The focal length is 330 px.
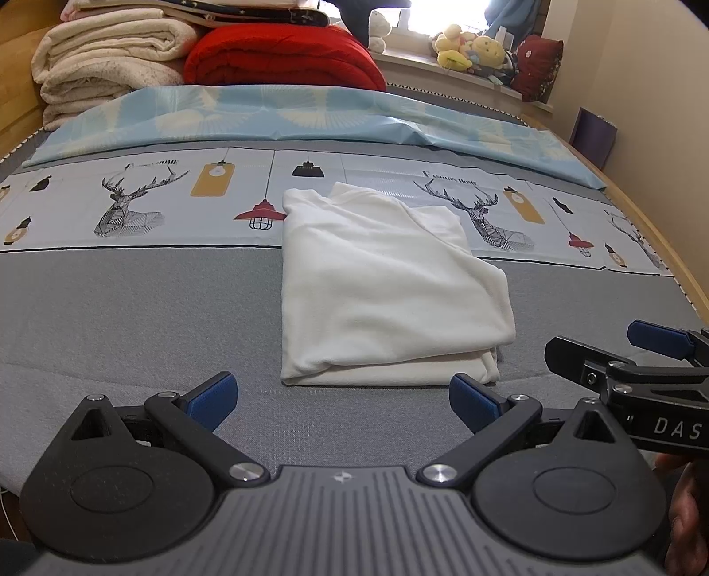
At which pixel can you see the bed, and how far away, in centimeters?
(133, 310), 31.2 centimeters

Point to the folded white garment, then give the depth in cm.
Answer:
(390, 288), 32.7 cm

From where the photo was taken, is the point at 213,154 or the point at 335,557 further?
the point at 213,154

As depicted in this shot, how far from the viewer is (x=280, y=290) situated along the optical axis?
36.1 centimetres

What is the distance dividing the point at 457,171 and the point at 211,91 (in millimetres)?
660

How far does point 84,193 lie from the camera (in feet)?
1.480

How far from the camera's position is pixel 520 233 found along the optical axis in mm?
532

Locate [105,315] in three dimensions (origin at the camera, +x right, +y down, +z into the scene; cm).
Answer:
(-27.3, 2.0, 30.0)

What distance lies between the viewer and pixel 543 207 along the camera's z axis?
24.90 inches

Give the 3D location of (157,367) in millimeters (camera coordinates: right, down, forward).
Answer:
(-181, 66, 275)

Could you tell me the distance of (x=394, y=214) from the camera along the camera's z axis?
1.359 feet

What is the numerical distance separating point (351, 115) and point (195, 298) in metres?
0.630

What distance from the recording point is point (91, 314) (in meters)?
0.297

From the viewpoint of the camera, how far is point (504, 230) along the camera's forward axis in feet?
1.730

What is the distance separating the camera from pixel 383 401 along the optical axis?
289 millimetres

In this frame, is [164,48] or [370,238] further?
[164,48]

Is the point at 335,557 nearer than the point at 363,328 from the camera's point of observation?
Yes

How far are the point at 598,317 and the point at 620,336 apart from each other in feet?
0.174

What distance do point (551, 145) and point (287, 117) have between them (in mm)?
929
